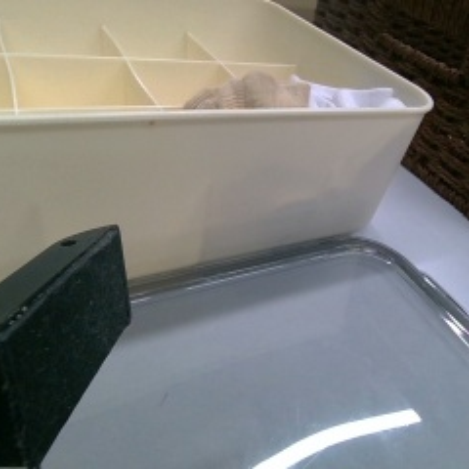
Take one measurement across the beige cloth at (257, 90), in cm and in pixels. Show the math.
Real span ≈ 4.9 cm
Endpoints: (202, 90), (309, 90)
Span in the image = 309 − 202 = 107 px
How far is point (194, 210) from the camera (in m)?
0.16
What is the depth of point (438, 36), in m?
0.28
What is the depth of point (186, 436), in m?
0.13
